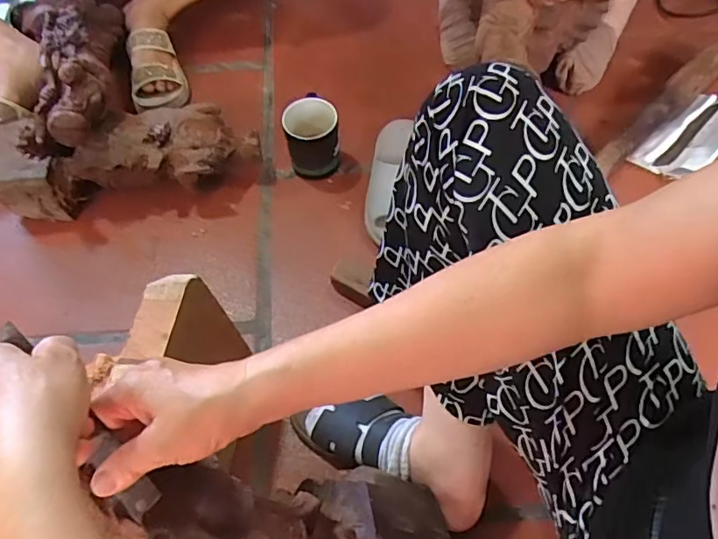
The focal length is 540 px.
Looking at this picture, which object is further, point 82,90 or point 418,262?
point 82,90

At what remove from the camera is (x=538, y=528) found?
59.9cm

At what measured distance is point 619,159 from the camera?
0.82 meters

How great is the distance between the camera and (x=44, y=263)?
785mm

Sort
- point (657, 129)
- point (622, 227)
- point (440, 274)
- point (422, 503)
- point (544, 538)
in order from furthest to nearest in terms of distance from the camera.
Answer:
point (657, 129) → point (544, 538) → point (422, 503) → point (440, 274) → point (622, 227)

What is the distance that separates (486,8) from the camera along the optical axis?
76.7 cm

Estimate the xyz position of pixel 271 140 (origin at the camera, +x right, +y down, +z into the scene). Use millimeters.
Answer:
(-144, -211, 886)

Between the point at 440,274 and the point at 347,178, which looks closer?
the point at 440,274

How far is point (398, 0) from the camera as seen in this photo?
1.07 meters

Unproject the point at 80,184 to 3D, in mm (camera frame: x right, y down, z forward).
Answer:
(-396, -122, 772)

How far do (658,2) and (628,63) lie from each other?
8.59 inches

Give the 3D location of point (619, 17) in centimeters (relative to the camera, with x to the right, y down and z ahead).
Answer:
(44.2, -42.8, 92.0)

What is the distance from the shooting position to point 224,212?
0.82 metres

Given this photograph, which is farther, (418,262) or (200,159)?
(200,159)

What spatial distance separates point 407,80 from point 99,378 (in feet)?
2.27

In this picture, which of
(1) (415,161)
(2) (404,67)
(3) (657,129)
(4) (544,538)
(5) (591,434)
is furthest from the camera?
(2) (404,67)

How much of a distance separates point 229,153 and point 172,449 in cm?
57.2

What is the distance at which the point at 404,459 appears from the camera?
53.7 centimetres

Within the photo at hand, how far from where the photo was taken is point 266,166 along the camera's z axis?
0.88 metres

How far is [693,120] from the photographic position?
884 millimetres

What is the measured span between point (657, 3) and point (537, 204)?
926 millimetres

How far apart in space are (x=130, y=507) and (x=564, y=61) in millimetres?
878

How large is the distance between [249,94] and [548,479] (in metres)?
0.80
